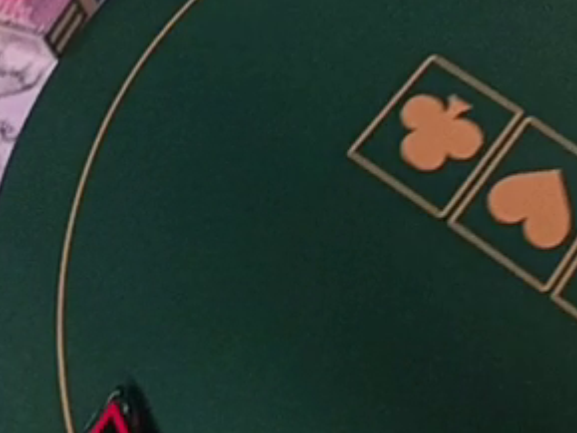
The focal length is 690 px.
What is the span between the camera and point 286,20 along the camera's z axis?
27.8 cm

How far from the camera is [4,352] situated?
23.8 cm

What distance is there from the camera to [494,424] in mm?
213

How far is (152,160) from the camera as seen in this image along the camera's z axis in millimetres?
260

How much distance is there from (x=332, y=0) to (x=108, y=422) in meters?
0.187

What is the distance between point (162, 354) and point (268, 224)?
0.194 ft

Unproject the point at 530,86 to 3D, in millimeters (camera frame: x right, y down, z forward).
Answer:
(95, -52, 257)

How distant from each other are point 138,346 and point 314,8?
15.3 centimetres

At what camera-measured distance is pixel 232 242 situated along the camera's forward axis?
0.245 metres

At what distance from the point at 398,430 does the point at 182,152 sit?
0.423 ft

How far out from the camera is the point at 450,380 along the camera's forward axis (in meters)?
0.220

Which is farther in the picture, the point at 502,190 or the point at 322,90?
the point at 322,90

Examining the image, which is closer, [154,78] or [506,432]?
[506,432]

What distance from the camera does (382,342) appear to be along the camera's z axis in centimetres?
22.7

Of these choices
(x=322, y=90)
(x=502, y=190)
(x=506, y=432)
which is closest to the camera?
(x=506, y=432)

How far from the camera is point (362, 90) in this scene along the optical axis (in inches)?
10.32

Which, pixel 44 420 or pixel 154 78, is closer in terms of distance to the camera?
pixel 44 420

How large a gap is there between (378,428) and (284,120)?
0.119 meters

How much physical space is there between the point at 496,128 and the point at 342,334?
0.097 m

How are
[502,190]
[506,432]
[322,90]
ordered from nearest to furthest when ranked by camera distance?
[506,432] < [502,190] < [322,90]

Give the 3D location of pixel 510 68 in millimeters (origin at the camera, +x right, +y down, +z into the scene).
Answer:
(88, -59, 260)

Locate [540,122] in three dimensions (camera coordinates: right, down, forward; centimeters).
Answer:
(9.6, -3.6, 25.1)

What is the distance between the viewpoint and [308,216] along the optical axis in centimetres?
24.6
